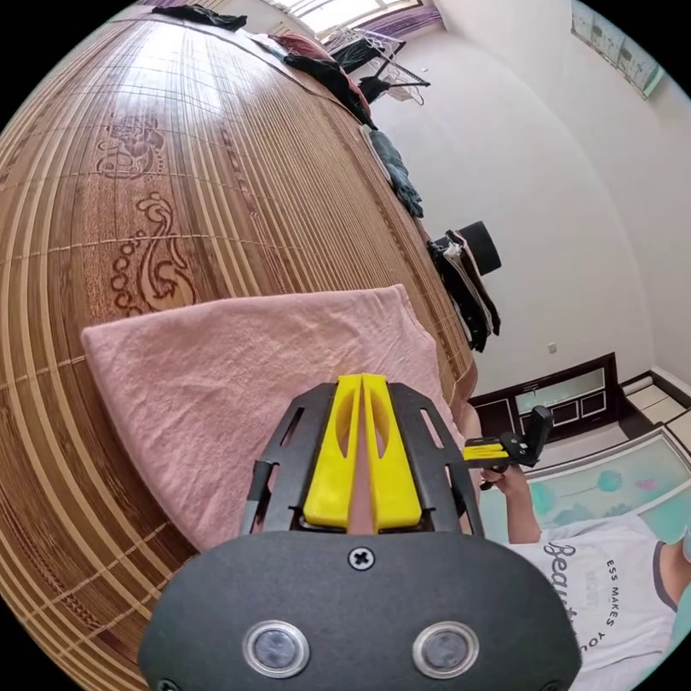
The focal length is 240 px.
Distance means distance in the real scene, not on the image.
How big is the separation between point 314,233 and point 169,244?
0.667ft

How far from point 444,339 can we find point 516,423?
372.8cm

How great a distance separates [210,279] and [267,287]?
5.6cm

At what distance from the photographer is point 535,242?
2362 millimetres

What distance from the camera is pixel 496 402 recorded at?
3236mm

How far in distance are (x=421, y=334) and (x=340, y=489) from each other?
452 mm

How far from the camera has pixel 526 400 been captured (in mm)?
2993

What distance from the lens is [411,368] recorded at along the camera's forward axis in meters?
0.389

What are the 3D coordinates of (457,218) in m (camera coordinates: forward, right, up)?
(2.759, 1.442, 1.721)

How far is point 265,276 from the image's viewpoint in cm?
21.4

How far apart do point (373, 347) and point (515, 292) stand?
10.862 ft

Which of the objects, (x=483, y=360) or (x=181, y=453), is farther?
(x=483, y=360)

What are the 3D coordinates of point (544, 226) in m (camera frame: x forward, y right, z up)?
(2.235, 2.493, 1.634)

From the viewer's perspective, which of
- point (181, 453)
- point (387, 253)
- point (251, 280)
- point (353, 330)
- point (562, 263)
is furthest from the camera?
point (562, 263)

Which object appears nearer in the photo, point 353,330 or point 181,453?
point 181,453

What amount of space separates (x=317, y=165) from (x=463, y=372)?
71.8 cm

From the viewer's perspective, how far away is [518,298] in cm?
267.8

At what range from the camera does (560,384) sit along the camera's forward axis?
104.81 inches

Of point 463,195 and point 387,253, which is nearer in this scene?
point 387,253

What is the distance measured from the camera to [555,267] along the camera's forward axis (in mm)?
2310

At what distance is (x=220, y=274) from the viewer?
0.173 m

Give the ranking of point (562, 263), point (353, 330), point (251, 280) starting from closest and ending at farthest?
point (251, 280)
point (353, 330)
point (562, 263)

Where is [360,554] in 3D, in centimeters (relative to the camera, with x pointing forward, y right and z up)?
(4.2, 0.3, -4.7)
